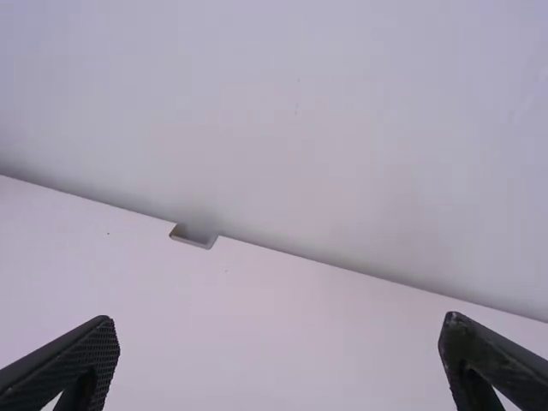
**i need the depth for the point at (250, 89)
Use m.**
About 0.370 metres from the camera.

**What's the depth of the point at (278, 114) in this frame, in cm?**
Roughly 37.9 centimetres.

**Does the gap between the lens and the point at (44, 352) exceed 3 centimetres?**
Yes

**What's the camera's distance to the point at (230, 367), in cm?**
34.3 centimetres or so.

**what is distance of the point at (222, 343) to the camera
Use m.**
Approximately 0.362 metres.

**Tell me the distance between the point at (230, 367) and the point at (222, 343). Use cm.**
They're about 2.8 centimetres apart.

